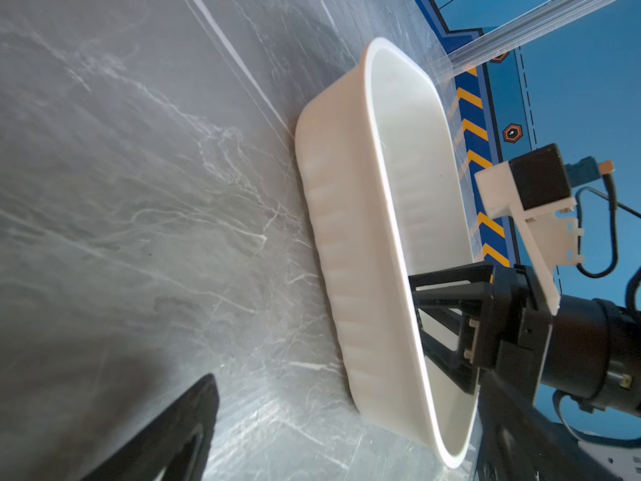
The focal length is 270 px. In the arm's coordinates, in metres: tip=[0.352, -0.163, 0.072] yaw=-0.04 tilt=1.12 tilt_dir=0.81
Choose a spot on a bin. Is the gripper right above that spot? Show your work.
Bin: pixel (341, 250)
Where the gripper would land: (247, 373)
Error right in the image ≈ 0.038 m
Error up in the image ≈ 0.059 m
Image right, in the arm's axes = (cos(yaw), sin(yaw)) = (cos(-0.04), sin(-0.04)) = (0.999, -0.040)
Image up, in the arm's axes = (-sin(yaw), cos(yaw)) = (0.040, 0.999)
Move = error right × image right + error up × image up = 0.038 × (0.999, -0.040) + 0.059 × (0.040, 0.999) = (0.040, 0.057) m
Target = tip + move = (0.352, -0.163) + (0.040, 0.057) = (0.392, -0.106) m
Distance to move = √(0.040² + 0.057²) = 0.070 m
Lined up (within 0.02 m)? 0.070 ≥ 0.02, so no
